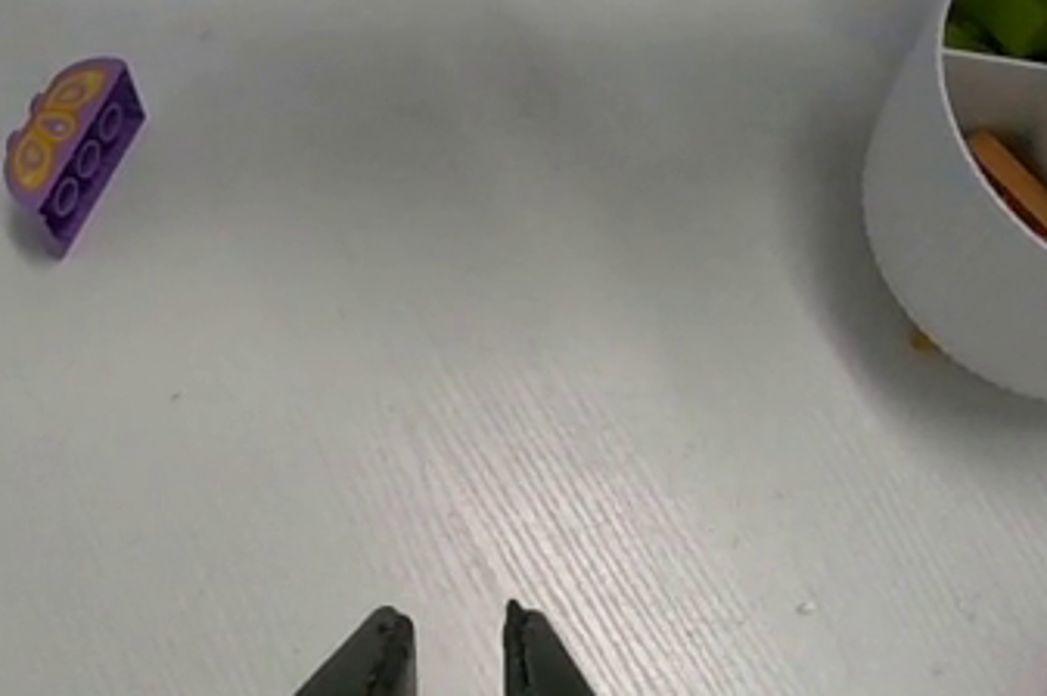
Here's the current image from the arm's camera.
I'm curious, is the purple lego at 85,119 narrower than 0.08 metres? (Y/N)
Y

Which way, right or left, should the purple lego at 85,119 be shifted to be centred horizontally in the image?
right

